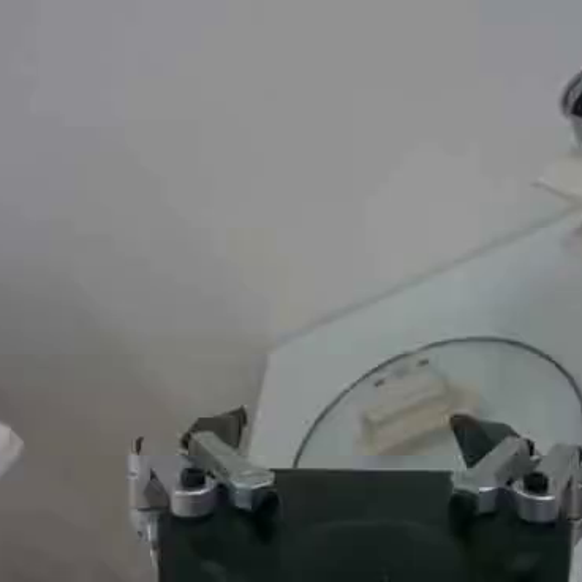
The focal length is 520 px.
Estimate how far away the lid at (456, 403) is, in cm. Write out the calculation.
True size ≈ 27.7 cm
Edges: (309, 433), (574, 380)
Size in pixels = √((574 - 309)² + (433 - 380)²) = 270 px
Distance = focal length × true size / size in pixels = 520 × 27.7 / 270 = 53.3 cm
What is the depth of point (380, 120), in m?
0.655
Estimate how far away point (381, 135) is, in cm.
66.3
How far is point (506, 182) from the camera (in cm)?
68.5
